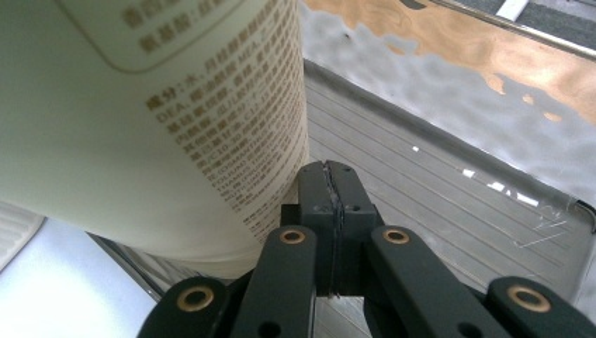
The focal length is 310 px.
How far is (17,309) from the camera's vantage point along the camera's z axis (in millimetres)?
156

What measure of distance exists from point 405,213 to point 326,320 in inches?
2.67

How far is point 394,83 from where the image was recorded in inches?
7.16

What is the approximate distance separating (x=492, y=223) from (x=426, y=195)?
0.035 m

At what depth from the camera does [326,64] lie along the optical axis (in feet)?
0.676

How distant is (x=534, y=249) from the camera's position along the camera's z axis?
0.152m

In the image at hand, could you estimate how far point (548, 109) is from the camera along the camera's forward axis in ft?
0.440

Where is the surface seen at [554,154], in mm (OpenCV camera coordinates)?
(126, -7, 149)

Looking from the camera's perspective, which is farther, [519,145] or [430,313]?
[519,145]

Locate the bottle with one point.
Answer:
[141, 127]

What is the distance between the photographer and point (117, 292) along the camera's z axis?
0.156 metres

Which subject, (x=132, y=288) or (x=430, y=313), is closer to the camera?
(x=430, y=313)

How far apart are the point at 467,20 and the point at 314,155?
9.9 centimetres

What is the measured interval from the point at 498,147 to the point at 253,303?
0.168 meters

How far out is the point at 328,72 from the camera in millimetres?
208

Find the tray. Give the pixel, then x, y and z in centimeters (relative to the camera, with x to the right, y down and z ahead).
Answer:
(450,204), at (8.2, 2.0, 16.4)

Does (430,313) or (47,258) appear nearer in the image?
(430,313)

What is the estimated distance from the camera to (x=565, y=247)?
0.151 m

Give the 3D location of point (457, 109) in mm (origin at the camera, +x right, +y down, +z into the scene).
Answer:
(87, -32, 166)
